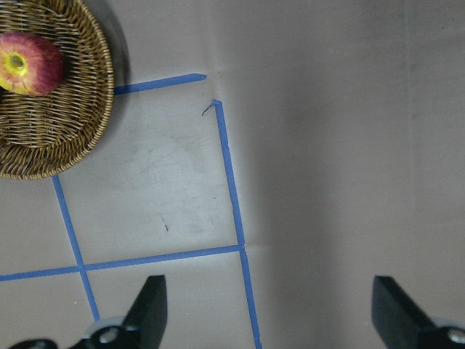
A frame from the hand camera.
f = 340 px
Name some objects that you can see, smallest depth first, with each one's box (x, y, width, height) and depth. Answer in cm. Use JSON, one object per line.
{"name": "red apple", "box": [0, 33, 63, 63], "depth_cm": 36.2}
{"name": "brown wicker basket", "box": [0, 0, 114, 179], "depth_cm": 44.2}

